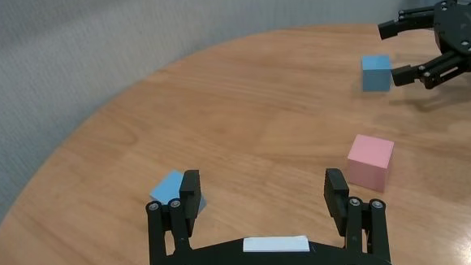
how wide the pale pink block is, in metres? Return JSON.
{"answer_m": 0.030}
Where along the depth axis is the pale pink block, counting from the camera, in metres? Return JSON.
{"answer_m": 0.255}
